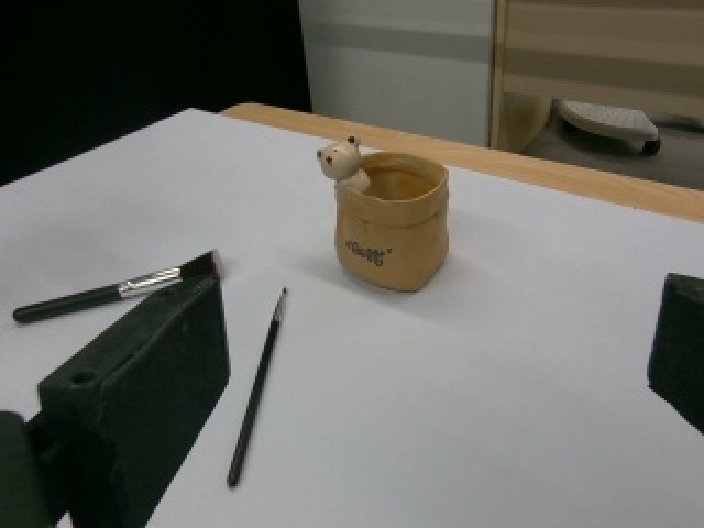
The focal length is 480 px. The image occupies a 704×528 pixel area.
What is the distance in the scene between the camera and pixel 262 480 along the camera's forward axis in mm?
244

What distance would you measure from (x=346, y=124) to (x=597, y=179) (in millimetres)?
338

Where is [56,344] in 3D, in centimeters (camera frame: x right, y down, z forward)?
(-20.2, 5.5, 34.6)

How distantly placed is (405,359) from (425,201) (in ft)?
0.327

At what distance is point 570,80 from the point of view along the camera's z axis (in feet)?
4.464

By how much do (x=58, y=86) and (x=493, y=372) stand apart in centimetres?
140.0

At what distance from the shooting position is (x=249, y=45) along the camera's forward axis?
62.88 inches

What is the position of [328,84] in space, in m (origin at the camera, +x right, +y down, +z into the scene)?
(-0.083, -0.688, 1.846)

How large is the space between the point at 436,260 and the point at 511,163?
0.786 feet

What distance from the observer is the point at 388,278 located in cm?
33.3

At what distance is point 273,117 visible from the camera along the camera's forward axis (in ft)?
2.321

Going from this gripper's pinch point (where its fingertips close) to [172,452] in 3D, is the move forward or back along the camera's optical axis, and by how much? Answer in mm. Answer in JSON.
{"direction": "back", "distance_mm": 36}

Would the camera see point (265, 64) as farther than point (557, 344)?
Yes

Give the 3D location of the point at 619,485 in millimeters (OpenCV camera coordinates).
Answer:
(127, 105, 214)

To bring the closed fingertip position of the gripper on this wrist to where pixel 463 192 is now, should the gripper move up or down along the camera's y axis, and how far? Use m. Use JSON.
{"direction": "up", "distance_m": 0.074}

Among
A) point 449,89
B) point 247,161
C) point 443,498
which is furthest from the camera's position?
point 449,89

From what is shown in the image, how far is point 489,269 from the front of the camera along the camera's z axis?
13.85 inches

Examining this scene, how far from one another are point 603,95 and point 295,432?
1436 millimetres

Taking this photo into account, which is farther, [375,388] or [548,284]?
[548,284]

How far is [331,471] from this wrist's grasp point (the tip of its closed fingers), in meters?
0.166

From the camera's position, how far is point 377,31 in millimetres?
1603

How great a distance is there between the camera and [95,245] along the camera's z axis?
44.3 cm

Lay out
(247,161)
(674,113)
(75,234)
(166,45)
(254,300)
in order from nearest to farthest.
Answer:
(254,300) → (75,234) → (247,161) → (674,113) → (166,45)

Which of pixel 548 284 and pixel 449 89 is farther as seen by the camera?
pixel 449 89

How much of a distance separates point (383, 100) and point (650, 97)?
86.9 cm

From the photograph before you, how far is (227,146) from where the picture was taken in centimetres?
59.3

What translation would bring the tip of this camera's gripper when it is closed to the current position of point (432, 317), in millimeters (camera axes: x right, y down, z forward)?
(36, 30, 208)
